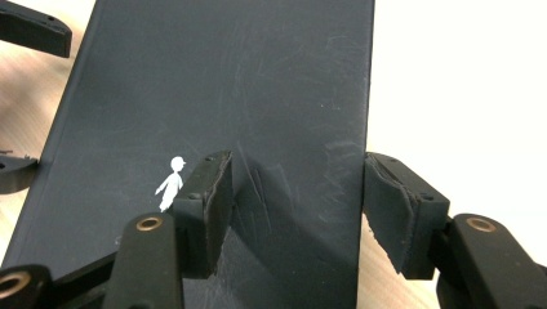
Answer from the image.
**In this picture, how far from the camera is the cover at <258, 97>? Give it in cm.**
10.8 cm

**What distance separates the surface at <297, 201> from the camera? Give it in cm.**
9.3 cm

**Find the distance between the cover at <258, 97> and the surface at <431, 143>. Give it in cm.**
9.0 cm

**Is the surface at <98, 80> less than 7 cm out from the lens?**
no

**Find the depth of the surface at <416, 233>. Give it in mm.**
67 mm

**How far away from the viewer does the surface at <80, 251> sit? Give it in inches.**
3.8 in

